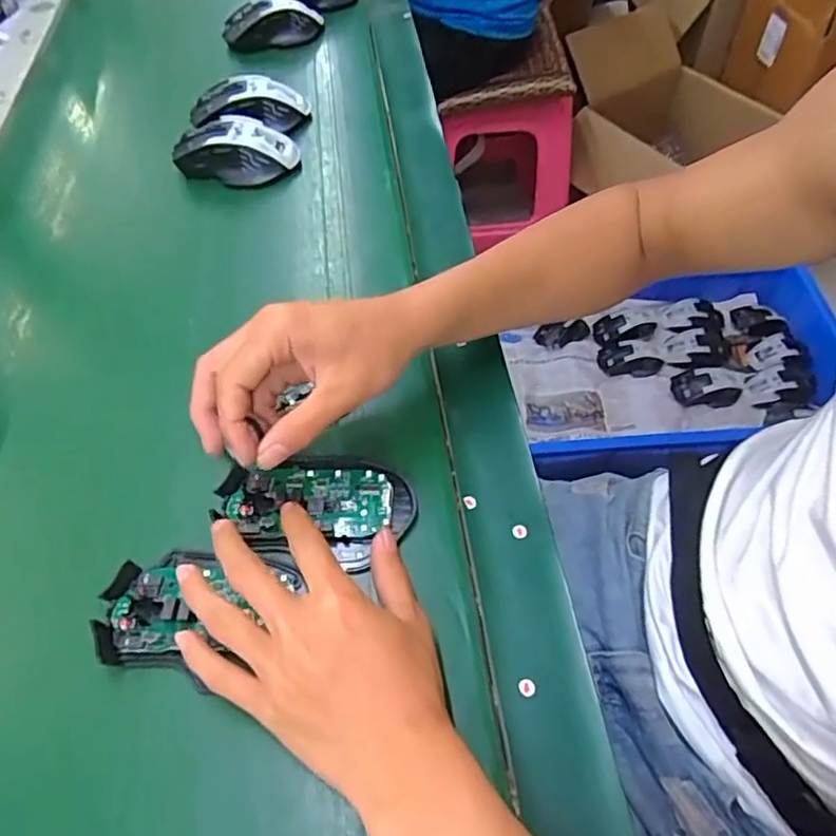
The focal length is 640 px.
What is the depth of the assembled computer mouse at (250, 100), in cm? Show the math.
Opposite edges: (193, 105), (311, 113)
Actual span ≈ 11.6 cm
Apparent span = √((311 − 193)² + (113 − 105)²) = 118 px
Depth = focal length × actual span / apparent span = 640 × 11.6 / 118 = 62.9 cm
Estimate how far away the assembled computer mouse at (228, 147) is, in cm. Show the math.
Opposite edges: (172, 152), (300, 152)
Actual span ≈ 11.9 cm
Apparent span = 300 − 172 = 128 px
Depth = focal length × actual span / apparent span = 640 × 11.9 / 128 = 59.5 cm
